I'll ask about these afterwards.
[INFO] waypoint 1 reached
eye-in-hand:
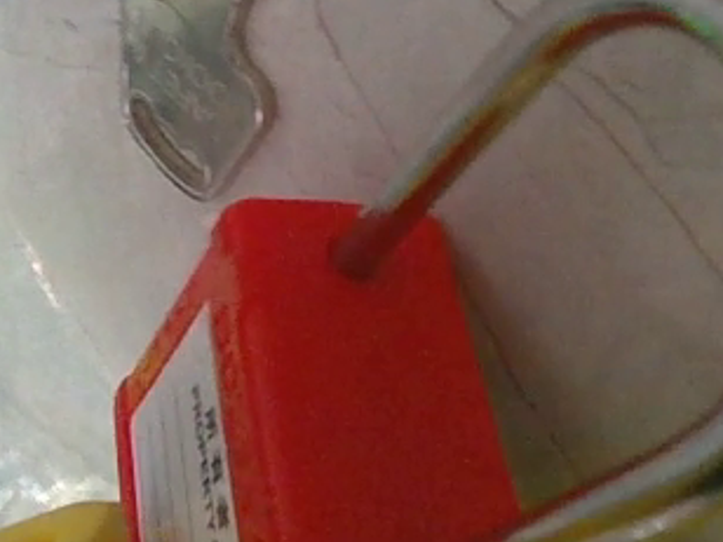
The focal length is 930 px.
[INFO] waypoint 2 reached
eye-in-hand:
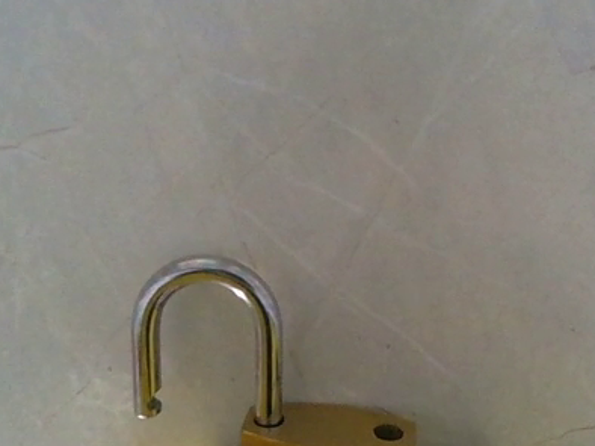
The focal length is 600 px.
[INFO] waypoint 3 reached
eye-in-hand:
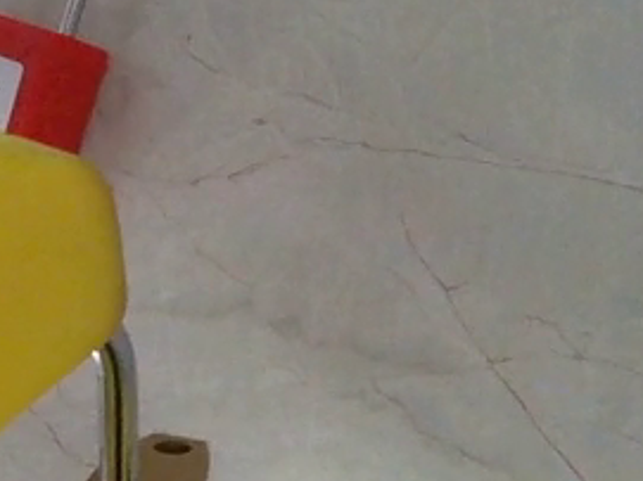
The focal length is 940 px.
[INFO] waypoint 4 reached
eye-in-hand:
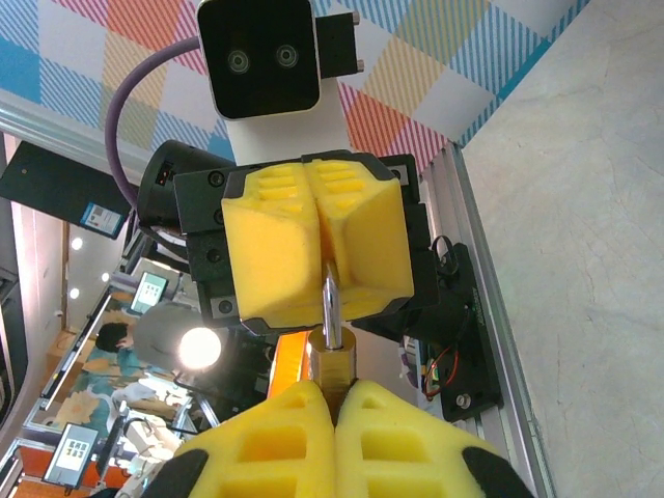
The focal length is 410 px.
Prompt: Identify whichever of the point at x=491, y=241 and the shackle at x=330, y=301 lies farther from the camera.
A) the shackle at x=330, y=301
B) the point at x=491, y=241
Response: B) the point at x=491, y=241

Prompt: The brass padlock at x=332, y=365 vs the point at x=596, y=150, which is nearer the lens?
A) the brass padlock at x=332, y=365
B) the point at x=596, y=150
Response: A) the brass padlock at x=332, y=365

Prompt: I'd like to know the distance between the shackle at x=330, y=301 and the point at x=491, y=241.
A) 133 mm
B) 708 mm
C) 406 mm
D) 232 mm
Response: C) 406 mm

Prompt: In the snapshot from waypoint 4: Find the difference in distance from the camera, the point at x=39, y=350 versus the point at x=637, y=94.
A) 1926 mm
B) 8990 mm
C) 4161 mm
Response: C) 4161 mm

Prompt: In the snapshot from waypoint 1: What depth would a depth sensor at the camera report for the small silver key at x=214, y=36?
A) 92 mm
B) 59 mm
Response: A) 92 mm

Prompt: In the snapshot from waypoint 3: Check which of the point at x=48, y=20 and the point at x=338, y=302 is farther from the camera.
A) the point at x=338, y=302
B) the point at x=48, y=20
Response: B) the point at x=48, y=20

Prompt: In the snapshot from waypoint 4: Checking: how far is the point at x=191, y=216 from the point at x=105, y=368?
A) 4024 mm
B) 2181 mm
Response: A) 4024 mm

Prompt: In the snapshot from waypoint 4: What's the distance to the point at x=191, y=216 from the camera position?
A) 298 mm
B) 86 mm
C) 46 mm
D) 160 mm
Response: D) 160 mm

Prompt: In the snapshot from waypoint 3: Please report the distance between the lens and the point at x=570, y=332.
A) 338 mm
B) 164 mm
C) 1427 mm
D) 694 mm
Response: B) 164 mm

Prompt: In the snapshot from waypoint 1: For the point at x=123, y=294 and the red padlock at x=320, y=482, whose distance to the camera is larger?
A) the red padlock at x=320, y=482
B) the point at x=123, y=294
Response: B) the point at x=123, y=294

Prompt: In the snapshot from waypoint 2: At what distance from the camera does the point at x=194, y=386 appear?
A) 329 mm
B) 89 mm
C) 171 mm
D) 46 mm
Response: B) 89 mm

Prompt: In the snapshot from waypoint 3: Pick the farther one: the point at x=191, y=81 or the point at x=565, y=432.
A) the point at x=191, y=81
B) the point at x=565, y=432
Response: A) the point at x=191, y=81

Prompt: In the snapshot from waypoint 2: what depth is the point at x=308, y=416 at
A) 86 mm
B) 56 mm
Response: A) 86 mm

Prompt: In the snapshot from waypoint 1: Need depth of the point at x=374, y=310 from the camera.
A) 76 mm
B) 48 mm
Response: A) 76 mm

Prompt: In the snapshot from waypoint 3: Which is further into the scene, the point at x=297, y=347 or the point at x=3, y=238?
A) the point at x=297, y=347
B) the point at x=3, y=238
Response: A) the point at x=297, y=347

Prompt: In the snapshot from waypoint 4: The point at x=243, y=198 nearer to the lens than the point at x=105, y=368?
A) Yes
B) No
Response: A) Yes

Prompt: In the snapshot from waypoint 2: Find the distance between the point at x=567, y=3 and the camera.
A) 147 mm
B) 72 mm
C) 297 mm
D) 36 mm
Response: B) 72 mm

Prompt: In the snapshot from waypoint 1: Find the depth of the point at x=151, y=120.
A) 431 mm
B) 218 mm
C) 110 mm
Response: C) 110 mm

